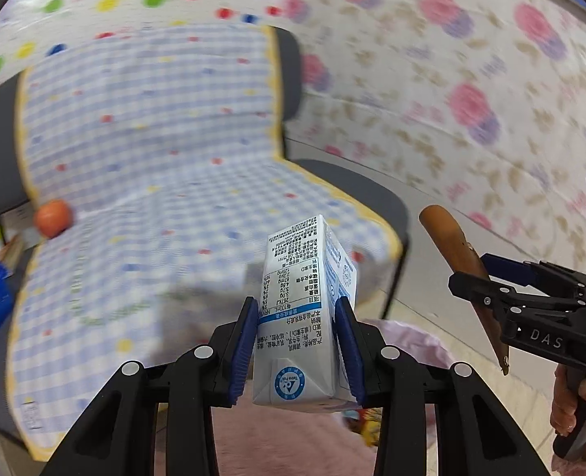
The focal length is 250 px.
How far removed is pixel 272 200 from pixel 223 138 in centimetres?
21.2

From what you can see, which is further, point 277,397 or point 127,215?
point 127,215

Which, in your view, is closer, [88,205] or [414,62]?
[88,205]

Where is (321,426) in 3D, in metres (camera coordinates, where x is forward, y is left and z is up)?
(0.190, -0.026, -0.180)

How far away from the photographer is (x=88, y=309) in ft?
0.646

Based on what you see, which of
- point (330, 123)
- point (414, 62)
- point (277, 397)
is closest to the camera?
point (277, 397)

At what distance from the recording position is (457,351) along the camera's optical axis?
659mm

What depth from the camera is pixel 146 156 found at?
0.414 metres

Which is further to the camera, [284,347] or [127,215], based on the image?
[127,215]

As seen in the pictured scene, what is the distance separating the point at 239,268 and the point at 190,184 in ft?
0.870

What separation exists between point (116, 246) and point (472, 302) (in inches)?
15.07

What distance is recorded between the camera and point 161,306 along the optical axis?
21.3 cm

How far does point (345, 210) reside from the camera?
0.387 m

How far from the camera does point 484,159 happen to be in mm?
455

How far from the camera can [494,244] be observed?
51.0cm

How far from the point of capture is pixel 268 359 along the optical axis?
99 mm

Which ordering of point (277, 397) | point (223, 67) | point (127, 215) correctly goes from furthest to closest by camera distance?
1. point (223, 67)
2. point (127, 215)
3. point (277, 397)

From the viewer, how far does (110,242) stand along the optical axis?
285mm

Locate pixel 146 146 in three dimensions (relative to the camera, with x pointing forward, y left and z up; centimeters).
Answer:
(40.3, 28.4, 17.7)

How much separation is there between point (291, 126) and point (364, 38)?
419 mm

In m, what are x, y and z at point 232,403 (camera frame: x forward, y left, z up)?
(0.061, 0.018, -0.049)

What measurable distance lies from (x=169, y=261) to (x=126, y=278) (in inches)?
2.21

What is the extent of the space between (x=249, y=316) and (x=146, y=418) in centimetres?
6.1
